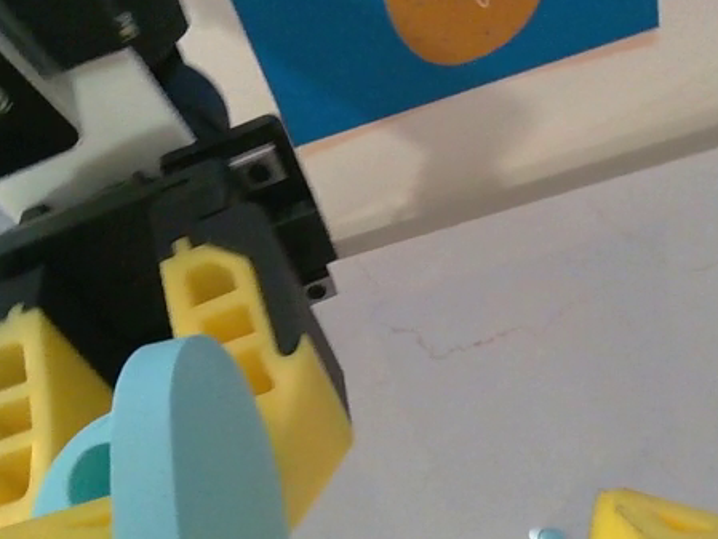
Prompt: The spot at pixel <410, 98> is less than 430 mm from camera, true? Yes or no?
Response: No.

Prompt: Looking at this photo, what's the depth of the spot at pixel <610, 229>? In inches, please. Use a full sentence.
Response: The spot at pixel <610, 229> appears at a camera distance of 24.8 in.

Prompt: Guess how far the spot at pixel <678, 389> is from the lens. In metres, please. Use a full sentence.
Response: The spot at pixel <678, 389> is at a depth of 0.459 m.

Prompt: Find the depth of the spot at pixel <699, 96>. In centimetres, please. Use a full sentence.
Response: Measured from the camera, the spot at pixel <699, 96> is 70.7 cm away.

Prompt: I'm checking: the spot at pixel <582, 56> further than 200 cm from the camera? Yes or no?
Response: No.

